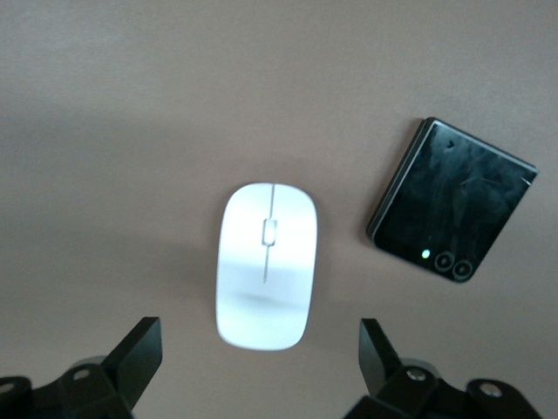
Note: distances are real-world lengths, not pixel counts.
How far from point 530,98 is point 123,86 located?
0.240 metres

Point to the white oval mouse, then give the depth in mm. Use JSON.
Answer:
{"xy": [266, 266], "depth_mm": 200}

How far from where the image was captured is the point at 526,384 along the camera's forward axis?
241 millimetres

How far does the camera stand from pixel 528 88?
0.646ft

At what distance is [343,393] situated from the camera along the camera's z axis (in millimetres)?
243

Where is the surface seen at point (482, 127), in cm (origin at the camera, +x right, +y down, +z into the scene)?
(12.1, -5.1, 20.2)

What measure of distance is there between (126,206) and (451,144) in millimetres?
199

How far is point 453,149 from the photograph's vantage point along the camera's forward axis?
194 millimetres

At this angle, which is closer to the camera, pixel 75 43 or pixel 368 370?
pixel 368 370

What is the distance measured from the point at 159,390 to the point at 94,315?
0.071 m

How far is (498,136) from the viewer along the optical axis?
0.203m

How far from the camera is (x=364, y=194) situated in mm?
211

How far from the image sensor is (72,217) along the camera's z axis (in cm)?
21.4

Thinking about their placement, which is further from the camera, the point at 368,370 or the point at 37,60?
the point at 37,60

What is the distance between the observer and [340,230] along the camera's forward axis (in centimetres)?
21.7

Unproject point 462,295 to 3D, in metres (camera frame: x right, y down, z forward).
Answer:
(0.122, 0.055, 0.226)

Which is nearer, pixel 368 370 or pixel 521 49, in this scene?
pixel 368 370

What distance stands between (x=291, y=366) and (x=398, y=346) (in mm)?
76
